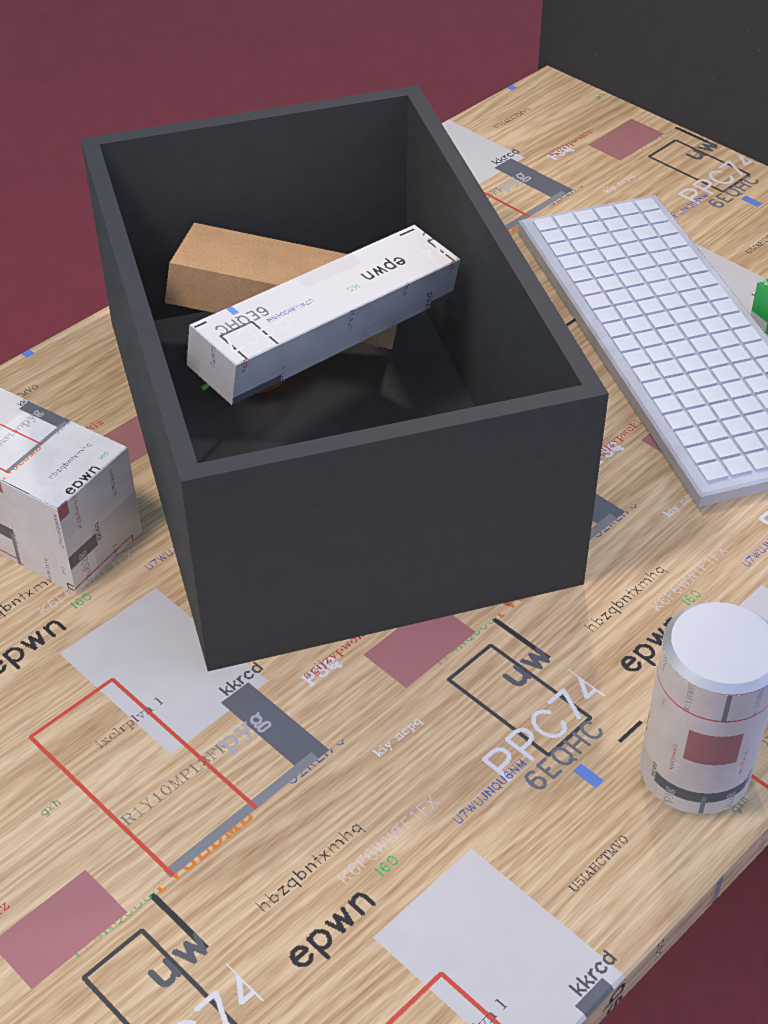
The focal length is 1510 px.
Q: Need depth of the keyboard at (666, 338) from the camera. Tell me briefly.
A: Roughly 118.3 cm.
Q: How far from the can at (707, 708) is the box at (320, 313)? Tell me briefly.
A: Looks like 37.3 cm.
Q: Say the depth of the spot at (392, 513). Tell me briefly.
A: It's 92.0 cm away.
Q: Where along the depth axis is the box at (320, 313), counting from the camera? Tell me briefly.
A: Estimated at 100.6 cm.
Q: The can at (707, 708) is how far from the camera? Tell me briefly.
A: Estimated at 82.0 cm.
